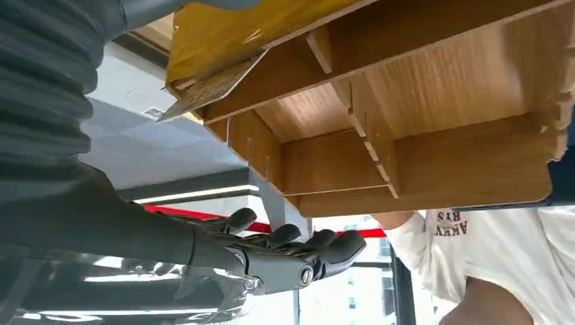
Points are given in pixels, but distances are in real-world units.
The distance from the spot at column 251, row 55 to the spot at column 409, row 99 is 12.3 centimeters.
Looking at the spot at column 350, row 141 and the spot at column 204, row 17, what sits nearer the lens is the spot at column 204, row 17.
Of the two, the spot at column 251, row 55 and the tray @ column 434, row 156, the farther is the tray @ column 434, row 156.
